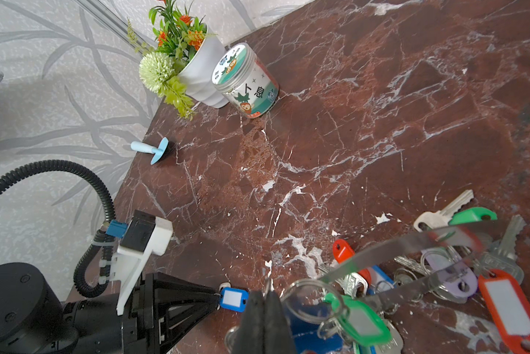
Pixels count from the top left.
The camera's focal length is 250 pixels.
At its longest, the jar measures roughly 0.112 m.
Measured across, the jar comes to 0.078 m.
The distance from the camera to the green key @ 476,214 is 0.190 m.
